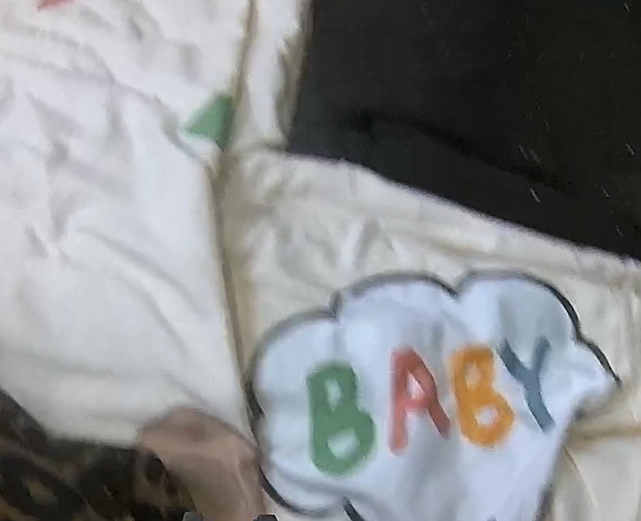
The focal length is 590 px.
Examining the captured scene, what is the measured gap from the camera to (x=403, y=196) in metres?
0.30

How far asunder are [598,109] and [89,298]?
30.1 centimetres

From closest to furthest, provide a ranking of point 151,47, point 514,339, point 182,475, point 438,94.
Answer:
point 182,475
point 514,339
point 438,94
point 151,47

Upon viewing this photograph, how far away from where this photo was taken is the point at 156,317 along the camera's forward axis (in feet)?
0.86

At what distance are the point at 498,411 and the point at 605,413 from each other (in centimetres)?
5.6

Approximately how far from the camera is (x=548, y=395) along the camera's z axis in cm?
25.2

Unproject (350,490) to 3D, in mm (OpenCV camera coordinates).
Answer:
(14, 92, 228)

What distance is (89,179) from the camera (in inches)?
12.35

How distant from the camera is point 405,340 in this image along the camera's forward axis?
26.1 cm

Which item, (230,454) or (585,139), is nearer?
(230,454)

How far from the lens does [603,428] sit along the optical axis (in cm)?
24.6

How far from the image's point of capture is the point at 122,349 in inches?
10.16

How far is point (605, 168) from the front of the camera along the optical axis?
0.30 m

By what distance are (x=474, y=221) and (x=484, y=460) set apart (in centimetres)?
11.9

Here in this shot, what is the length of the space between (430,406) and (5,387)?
0.646 feet

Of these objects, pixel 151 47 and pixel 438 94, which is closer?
pixel 438 94

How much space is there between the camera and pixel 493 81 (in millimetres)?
319

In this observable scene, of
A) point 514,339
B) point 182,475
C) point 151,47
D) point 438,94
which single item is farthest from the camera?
point 151,47

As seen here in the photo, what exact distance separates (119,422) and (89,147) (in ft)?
0.56

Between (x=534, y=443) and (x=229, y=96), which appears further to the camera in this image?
(x=229, y=96)

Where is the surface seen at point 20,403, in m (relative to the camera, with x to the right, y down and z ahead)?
(-0.138, 0.063, 0.244)

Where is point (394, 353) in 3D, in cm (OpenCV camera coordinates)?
(3.3, 4.0, 25.8)
